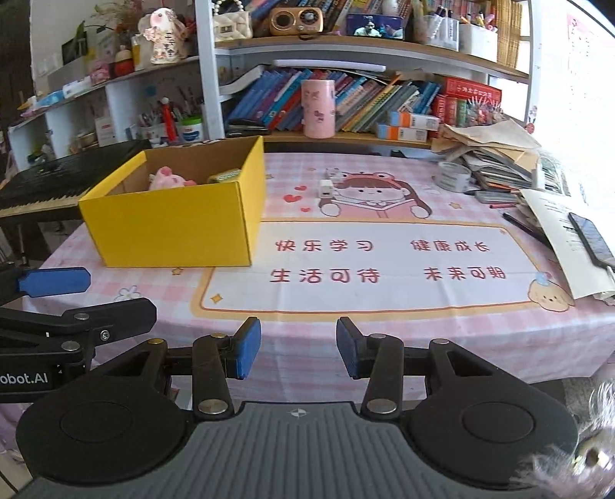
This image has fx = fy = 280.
Between the surface at (453, 285) and the surface at (228, 296), the distance is 10.9 in.
Looking through the camera, the surface at (454, 104) is about 28.1 in away.
The camera is separated from the surface at (453, 285) by 12.6 in.
Seen from the camera, the surface at (228, 296) lies at a depth of 12.6 in.
From the lens, the surface at (467, 264) is about 13.8 in away.
Seen from the camera, the surface at (425, 290) lies at a depth of 12.5 in.
